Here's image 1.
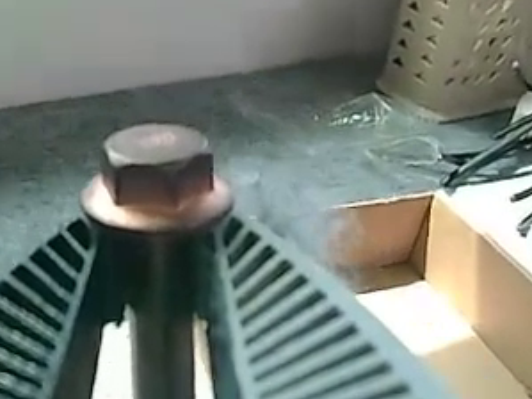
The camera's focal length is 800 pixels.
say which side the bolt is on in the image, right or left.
left

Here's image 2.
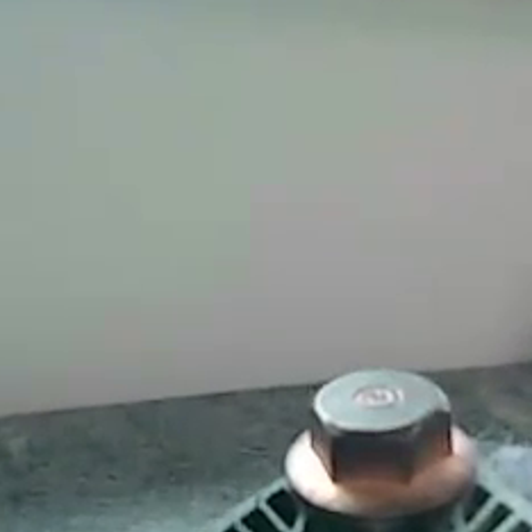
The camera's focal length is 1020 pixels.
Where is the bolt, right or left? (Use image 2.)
right

